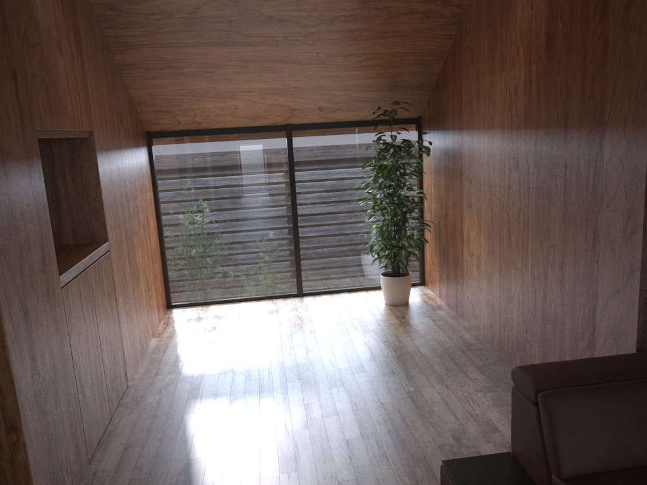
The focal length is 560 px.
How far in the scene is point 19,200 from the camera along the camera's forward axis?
212cm

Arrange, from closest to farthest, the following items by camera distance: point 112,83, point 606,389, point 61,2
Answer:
point 606,389
point 61,2
point 112,83

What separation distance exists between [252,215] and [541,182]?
2.73 metres

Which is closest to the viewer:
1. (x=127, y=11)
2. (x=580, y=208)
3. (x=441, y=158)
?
(x=580, y=208)

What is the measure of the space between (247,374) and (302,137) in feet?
7.39

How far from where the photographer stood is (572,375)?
204cm

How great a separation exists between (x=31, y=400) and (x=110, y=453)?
2.55ft

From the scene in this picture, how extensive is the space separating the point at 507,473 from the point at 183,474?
1404 millimetres

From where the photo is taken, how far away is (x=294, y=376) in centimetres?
348

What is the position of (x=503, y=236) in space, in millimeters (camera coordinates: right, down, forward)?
(1060, -57, 3481)

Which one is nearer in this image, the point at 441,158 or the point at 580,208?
the point at 580,208

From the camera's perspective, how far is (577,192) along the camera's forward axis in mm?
2631

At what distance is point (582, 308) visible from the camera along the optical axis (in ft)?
8.73

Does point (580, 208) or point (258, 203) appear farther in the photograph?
point (258, 203)

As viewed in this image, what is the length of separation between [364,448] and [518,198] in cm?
165

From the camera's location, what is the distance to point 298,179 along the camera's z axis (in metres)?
4.99

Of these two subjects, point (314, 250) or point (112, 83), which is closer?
point (112, 83)

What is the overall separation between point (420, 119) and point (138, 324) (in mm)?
2930

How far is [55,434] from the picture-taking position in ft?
7.53

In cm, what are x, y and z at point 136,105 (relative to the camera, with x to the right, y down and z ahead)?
(-152, -109, 435)

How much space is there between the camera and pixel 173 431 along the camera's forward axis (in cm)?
290

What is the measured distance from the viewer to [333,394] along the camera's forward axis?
3.21 metres

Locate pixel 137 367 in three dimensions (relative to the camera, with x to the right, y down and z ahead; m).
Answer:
(-1.31, 0.82, 3.75)
